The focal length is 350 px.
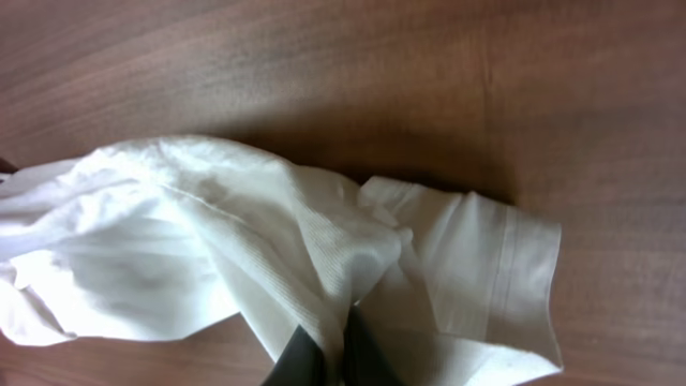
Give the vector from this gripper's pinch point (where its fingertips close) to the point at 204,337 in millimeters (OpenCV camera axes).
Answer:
(-137, 112, 254)

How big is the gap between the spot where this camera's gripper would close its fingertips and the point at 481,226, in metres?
0.14

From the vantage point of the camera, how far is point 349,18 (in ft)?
0.66

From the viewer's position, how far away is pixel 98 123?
0.30 m

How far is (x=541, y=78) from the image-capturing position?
7.02 inches

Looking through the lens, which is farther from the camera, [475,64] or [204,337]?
[204,337]

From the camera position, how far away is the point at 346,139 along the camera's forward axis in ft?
0.74

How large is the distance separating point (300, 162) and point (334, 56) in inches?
2.89

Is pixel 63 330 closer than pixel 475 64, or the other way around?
pixel 475 64

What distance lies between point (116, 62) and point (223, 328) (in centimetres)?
24.9

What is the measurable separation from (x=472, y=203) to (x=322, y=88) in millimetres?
115

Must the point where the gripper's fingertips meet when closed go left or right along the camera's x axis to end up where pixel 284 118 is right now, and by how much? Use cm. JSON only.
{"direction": "left", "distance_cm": 3.7}

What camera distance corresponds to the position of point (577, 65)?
0.17 metres

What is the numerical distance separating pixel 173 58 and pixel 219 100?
46 mm

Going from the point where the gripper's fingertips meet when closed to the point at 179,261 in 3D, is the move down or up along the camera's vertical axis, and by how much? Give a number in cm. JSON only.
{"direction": "down", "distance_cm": 2.4}

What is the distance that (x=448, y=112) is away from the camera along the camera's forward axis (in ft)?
0.65

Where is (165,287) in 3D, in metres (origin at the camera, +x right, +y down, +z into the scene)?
(-0.158, 0.087, 0.314)

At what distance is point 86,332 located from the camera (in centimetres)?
38.0

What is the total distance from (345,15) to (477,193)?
5.12 inches

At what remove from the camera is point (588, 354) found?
219mm

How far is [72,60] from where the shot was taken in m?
0.28

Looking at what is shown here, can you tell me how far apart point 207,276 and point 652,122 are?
30.9 cm

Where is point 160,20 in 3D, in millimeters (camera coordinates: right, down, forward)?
(-126, -120, 243)

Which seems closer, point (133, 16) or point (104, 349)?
point (133, 16)

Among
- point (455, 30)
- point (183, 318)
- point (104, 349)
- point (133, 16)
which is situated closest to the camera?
point (455, 30)

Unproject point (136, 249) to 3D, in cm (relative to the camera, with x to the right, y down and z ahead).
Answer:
(-17.8, 5.0, 30.2)

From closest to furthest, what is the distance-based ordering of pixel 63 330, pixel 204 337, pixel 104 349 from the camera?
pixel 204 337, pixel 63 330, pixel 104 349
